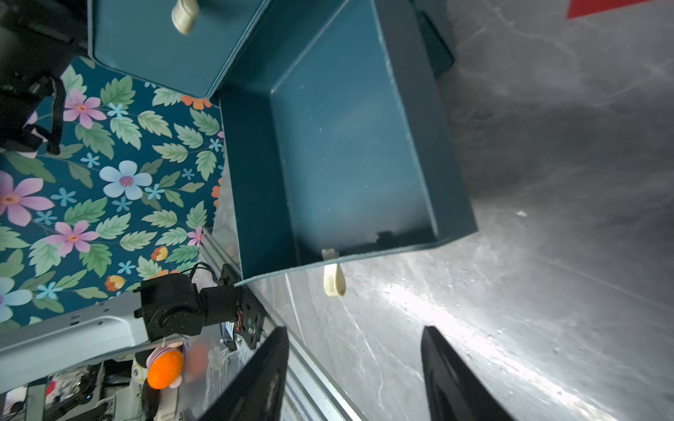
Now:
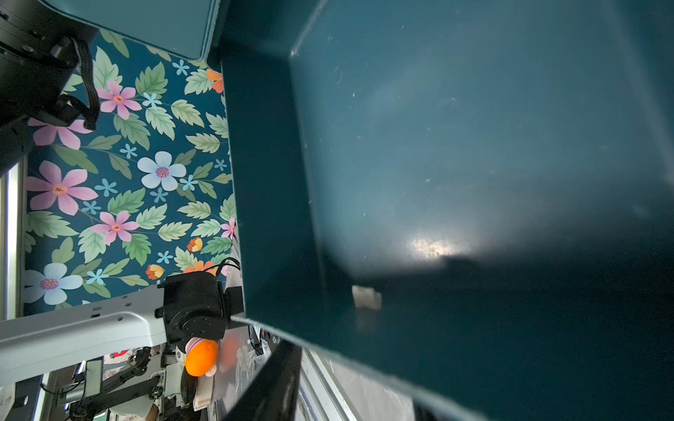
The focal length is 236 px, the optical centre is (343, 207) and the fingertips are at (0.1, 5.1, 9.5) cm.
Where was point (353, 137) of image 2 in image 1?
[320, 155]
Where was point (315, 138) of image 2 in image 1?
[291, 156]
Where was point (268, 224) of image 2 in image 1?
[259, 222]
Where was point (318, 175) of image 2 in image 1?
[294, 187]
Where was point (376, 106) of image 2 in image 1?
[335, 134]
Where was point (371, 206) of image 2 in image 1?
[333, 203]
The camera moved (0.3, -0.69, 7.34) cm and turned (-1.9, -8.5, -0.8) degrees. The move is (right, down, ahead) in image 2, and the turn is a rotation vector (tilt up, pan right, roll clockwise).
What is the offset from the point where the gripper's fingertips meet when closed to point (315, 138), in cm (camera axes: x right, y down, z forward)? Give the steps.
In image 1: (291, 156)
Lens distortion: small, but non-square pixels can throw off triangulation
Estimated depth ≈ 16.9 cm
Right of the camera ≈ -2.0 cm
Down from the camera ≈ -4.6 cm
From the fingertips = (right, down, depth) − fingertips = (-2.0, -4.6, 16.9) − (0.1, 5.1, 9.5) = (-2.1, -9.7, 7.4) cm
Between the fingers? no
